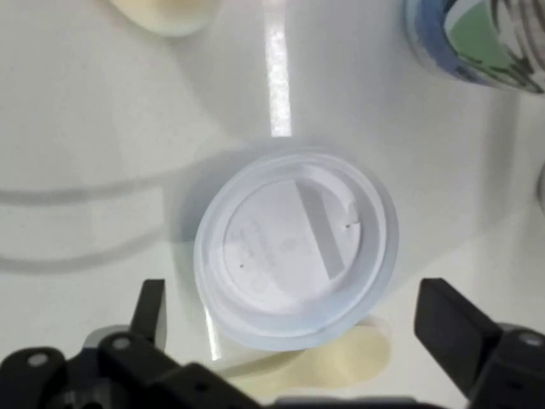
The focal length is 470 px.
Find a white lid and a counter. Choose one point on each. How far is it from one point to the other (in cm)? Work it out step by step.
White lid: pixel (287, 255), depth ≈ 22.0 cm
Counter: pixel (38, 115), depth ≈ 18.4 cm
Offset across the image ≈ 11.8 cm
Depth offset = 22.0 - 18.4 = 3.6 cm
Distance = sqrt(offset across the image^2 + depth offset^2) = sqrt(11.8^2 + 3.6^2) = 12.3 cm
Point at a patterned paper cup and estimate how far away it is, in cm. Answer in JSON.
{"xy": [529, 44], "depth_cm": 13.3}
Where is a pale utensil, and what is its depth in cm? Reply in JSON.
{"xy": [351, 358], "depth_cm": 23.5}
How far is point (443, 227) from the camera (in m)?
0.23
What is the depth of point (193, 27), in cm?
17.6
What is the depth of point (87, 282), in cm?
21.0
